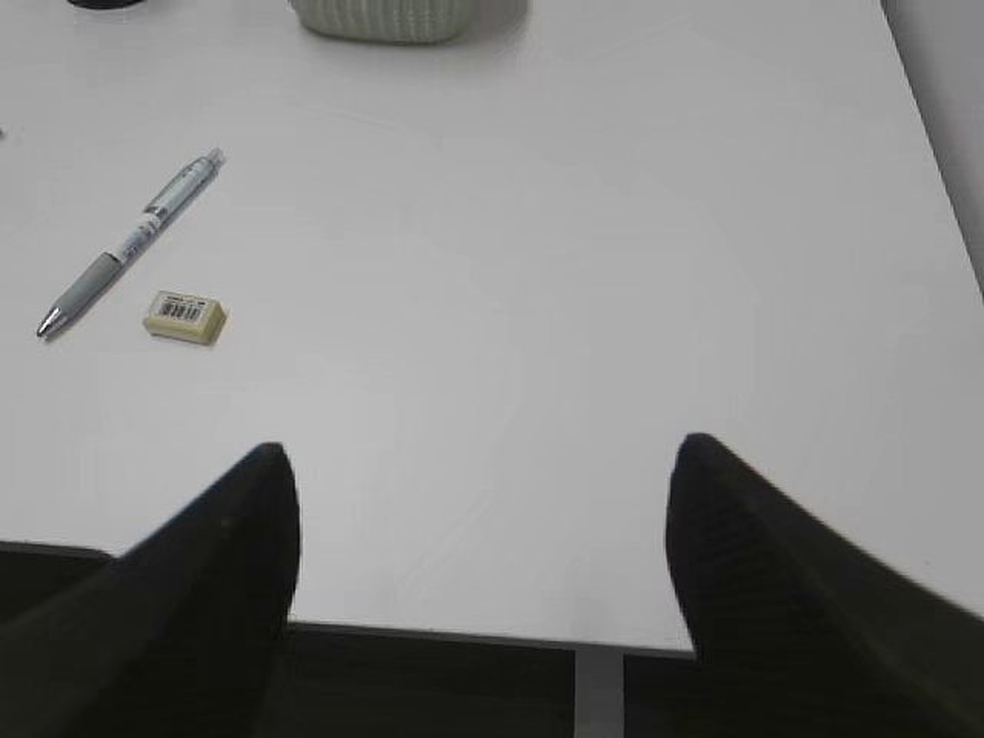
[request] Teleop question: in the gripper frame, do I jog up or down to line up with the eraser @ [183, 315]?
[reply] Shift down.
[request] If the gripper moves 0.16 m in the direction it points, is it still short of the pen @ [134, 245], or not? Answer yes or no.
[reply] Yes.
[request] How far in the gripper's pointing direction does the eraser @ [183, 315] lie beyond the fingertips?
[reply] The eraser @ [183, 315]: 25.6 cm.
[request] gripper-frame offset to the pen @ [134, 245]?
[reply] You'd move 18.6 cm to the left, 5.0 cm down and 30.1 cm forward.
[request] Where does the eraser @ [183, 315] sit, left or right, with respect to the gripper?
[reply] That's left.
